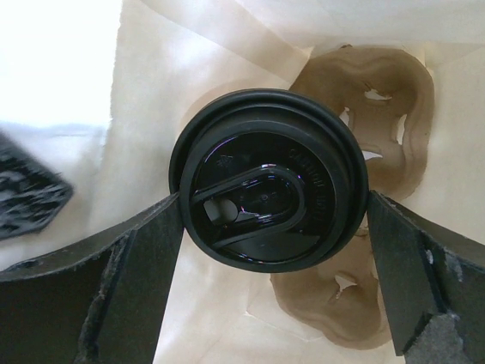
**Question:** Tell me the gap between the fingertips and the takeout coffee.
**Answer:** Approximately 2.2 centimeters

